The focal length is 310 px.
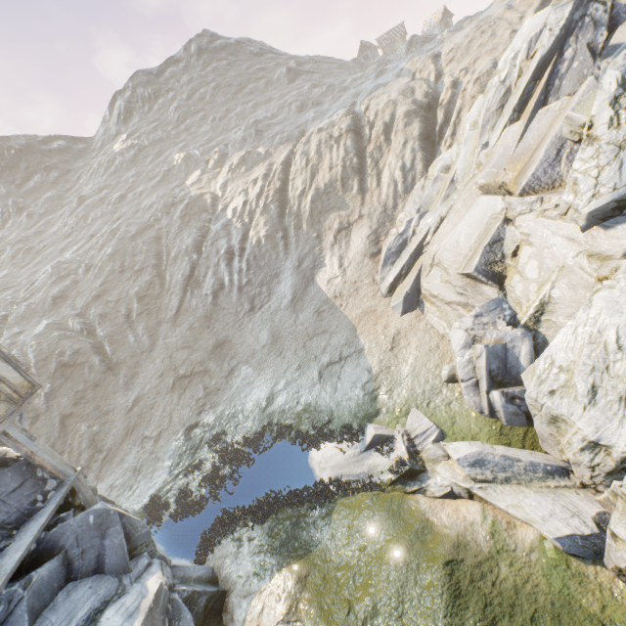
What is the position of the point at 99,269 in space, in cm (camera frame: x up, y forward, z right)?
(555, 3988, -2723)

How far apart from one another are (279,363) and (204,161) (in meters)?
46.4

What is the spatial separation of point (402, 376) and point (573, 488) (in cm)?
803

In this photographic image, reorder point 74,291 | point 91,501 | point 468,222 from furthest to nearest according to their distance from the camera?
point 74,291 → point 468,222 → point 91,501

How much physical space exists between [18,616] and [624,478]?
53.8ft

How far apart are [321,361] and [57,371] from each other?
84.7 ft

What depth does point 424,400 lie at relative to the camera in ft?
48.7

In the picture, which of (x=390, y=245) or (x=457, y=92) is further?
(x=457, y=92)

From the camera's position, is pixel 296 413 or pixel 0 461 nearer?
pixel 0 461

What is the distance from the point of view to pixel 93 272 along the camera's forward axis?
40.4 m

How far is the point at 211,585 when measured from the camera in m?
12.1

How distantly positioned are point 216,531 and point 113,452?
1330cm

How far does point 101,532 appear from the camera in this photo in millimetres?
10539

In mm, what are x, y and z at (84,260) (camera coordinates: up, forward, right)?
(7382, 44156, -32220)

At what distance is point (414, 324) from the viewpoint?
1859 cm

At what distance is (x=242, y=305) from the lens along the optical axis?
93.7ft

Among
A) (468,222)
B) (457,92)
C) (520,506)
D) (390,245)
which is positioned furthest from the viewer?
(457,92)

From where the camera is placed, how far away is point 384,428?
14.7 meters

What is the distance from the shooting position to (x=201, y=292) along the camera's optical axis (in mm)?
31250

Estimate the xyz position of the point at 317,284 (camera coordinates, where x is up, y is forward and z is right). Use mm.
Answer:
(2423, 26281, 370)

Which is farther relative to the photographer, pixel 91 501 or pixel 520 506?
pixel 91 501

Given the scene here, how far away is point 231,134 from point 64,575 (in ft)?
219

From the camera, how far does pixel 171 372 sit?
26109 millimetres
